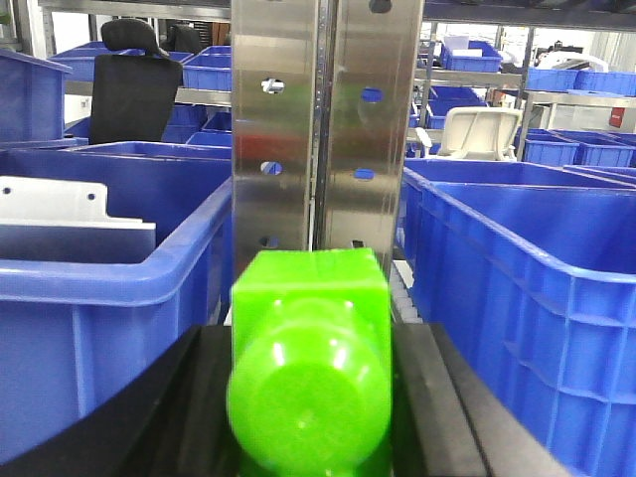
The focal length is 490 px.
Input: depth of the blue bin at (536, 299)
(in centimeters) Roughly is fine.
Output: It's 32 centimeters away.
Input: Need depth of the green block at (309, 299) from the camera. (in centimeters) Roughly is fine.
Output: The camera is 9 centimeters from the green block at (309, 299).
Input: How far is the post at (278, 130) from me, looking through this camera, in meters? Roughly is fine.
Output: The camera is 0.29 meters from the post at (278, 130).
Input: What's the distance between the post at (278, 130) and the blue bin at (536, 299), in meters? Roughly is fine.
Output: I get 0.20 meters.
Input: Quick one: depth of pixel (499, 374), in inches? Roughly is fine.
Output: Pixel (499, 374) sits about 15 inches away.
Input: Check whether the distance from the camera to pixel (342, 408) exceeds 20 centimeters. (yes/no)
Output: No
